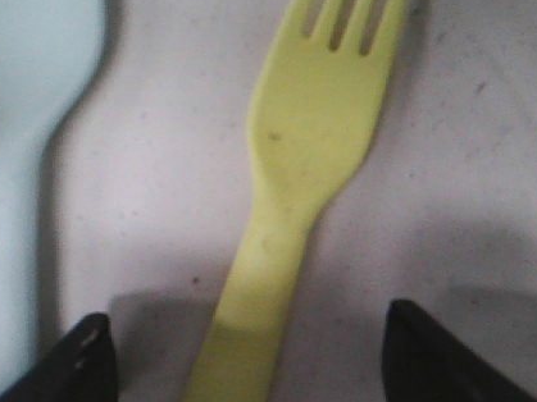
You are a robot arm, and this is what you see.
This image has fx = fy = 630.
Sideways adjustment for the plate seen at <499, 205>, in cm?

right by 5.0

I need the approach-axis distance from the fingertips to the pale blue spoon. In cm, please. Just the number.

3.1

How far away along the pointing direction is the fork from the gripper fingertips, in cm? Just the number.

2.5

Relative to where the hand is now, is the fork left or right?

right

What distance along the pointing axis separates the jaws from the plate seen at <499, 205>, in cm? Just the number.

2.4

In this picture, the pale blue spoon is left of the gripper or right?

left

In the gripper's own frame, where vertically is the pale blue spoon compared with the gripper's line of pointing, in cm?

up by 5.7

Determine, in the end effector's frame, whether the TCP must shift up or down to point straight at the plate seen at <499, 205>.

up

